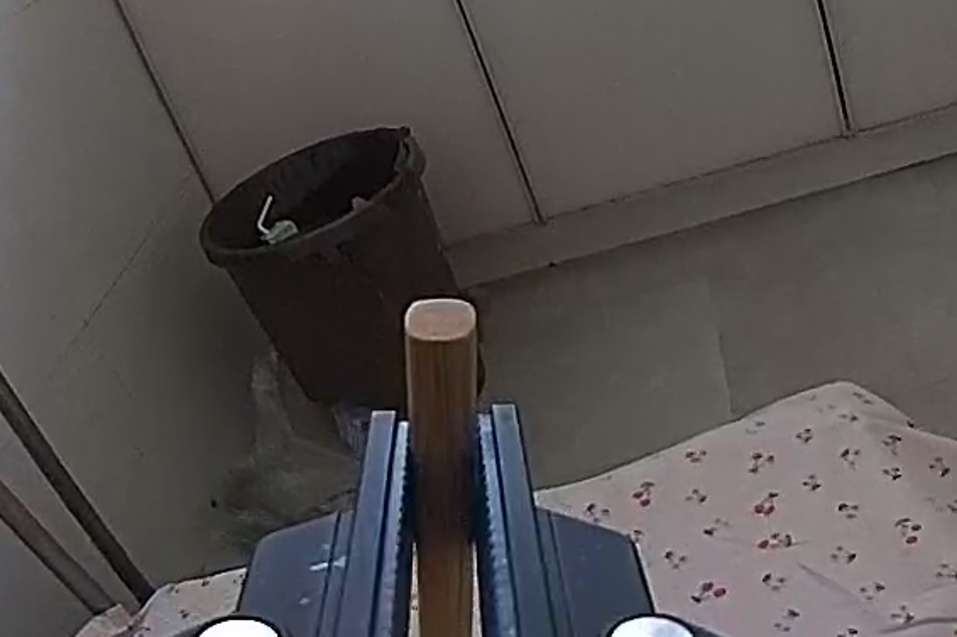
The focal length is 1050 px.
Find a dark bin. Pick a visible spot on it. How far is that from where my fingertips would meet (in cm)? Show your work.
Where the fingertips would meet: pixel (455, 476), depth ≈ 12.9 cm
Dark bin: pixel (328, 288), depth ≈ 104.5 cm
Ahead = object depth − fingertip depth = 104.5 − 12.9 = 91.6 cm
Right of the fingertips ≈ -12.0 cm
Down from the fingertips ≈ 6.3 cm
Straight-line distance = √(ahead² + right² + down²) = √(91.6² + (-12.0)² + 6.3²) = 92.6 cm
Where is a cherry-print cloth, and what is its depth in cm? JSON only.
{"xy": [891, 563], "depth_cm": 46.4}
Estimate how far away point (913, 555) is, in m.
0.461
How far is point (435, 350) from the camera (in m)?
0.121
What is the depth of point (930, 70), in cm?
116.5
